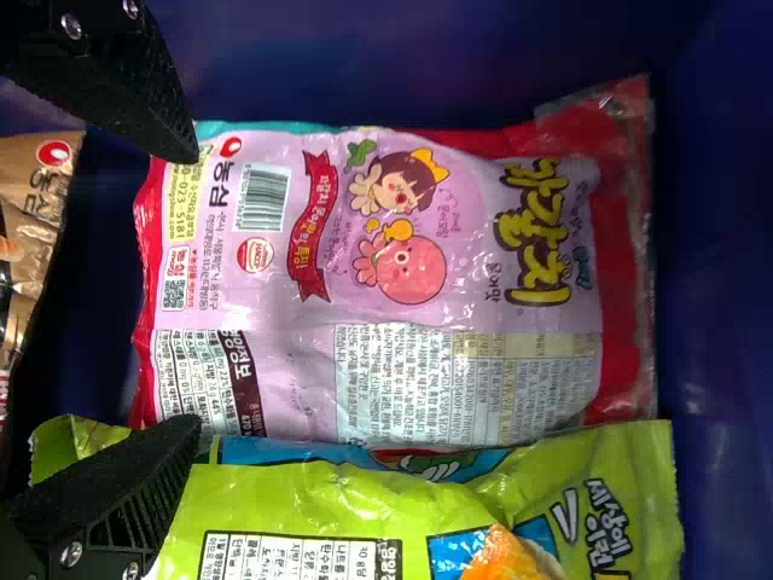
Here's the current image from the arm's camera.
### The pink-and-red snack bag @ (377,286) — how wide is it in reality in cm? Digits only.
13.0

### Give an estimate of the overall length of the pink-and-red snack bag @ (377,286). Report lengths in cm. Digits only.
21.1

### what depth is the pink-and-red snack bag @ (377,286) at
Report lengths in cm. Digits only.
18.5

